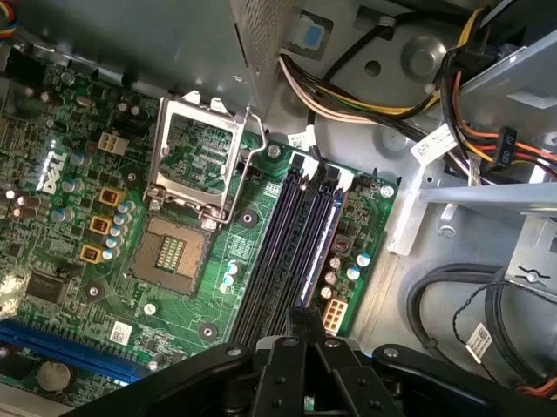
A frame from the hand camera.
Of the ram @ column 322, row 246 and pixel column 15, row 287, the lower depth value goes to the ram @ column 322, row 246.
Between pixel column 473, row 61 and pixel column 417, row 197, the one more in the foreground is pixel column 473, row 61.
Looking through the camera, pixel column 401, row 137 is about 21.7 centimeters away.
